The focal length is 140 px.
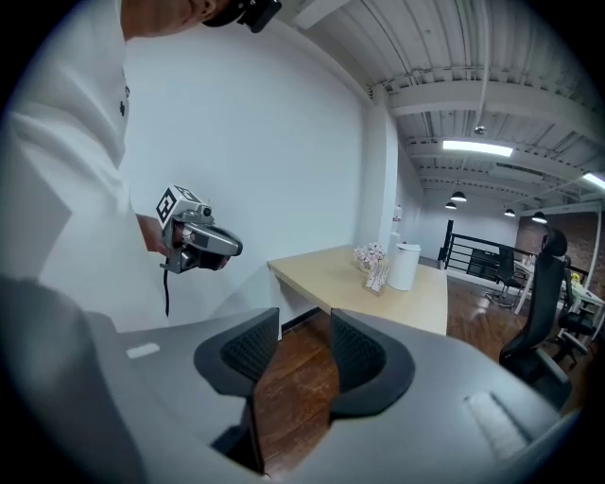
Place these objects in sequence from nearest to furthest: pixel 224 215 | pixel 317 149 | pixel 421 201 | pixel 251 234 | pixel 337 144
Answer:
pixel 224 215 → pixel 251 234 → pixel 317 149 → pixel 337 144 → pixel 421 201

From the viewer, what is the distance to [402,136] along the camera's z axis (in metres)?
2.336

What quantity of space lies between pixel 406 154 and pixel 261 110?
350.7cm

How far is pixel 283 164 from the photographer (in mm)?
895

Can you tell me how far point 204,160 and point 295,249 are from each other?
833mm

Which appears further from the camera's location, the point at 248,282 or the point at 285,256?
the point at 285,256

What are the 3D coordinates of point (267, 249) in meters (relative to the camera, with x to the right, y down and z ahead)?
(-0.238, 0.063, 0.949)

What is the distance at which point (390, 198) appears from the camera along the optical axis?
1.624m

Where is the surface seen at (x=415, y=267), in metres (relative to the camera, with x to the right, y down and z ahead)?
(0.588, 0.148, 0.630)

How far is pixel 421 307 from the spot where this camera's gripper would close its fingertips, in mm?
716

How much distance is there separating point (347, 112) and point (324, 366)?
243.3 cm

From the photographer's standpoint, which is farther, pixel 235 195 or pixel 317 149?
pixel 317 149

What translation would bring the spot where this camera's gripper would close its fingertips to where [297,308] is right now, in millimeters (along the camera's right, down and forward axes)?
(-49, 606, 1179)

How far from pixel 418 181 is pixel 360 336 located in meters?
5.055

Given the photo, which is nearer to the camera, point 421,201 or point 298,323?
point 298,323

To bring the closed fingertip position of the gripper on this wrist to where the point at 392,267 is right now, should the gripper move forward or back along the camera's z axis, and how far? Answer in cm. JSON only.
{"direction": "forward", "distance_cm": 58.1}

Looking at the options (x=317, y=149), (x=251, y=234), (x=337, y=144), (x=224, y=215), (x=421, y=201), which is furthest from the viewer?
(x=421, y=201)

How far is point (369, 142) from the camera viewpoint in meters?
1.505

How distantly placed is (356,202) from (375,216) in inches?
11.48

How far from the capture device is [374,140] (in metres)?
1.449

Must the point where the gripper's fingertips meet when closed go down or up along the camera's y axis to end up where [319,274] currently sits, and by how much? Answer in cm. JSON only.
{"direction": "down", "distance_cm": 15.1}

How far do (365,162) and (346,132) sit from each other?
46.2 cm

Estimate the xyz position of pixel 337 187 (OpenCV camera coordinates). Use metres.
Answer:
(0.328, -0.493, 1.286)

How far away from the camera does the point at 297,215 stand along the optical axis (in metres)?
1.052

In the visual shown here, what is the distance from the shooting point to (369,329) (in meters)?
0.073

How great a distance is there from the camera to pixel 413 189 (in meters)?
3.185

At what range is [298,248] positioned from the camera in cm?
111.5
